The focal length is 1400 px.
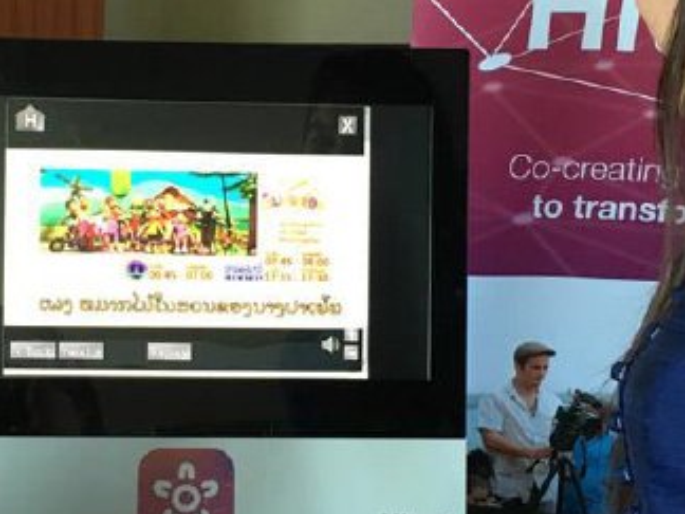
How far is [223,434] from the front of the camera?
1323mm

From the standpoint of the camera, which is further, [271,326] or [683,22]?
[271,326]

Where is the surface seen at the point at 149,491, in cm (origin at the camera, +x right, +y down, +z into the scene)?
(-18, 22, 131)

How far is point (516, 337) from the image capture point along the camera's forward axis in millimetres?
2096

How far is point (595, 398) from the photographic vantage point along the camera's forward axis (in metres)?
2.08

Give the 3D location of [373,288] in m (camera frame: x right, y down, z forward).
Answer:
(0.03, 0.03, 1.34)

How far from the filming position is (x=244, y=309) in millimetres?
1321

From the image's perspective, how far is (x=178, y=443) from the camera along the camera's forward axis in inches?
51.7

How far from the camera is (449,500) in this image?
1.35m

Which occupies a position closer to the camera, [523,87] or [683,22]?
[683,22]

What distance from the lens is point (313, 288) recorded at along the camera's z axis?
1328 mm

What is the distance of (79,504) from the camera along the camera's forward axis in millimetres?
1301

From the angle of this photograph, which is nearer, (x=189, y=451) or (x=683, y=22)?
(x=683, y=22)

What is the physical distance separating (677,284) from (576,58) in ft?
3.72

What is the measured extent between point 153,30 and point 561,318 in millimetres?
1787

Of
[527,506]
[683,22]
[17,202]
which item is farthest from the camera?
[527,506]

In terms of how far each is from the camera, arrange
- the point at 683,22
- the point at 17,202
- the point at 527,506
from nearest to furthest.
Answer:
the point at 683,22 < the point at 17,202 < the point at 527,506

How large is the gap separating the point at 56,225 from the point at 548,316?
99 cm

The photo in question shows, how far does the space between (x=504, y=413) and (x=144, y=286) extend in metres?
0.89

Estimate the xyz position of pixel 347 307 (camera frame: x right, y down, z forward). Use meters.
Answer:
(0.00, 0.05, 1.33)

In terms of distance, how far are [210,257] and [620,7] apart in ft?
3.17

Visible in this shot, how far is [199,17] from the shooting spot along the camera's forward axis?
3.55 metres

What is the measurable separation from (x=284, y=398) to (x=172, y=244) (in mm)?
181
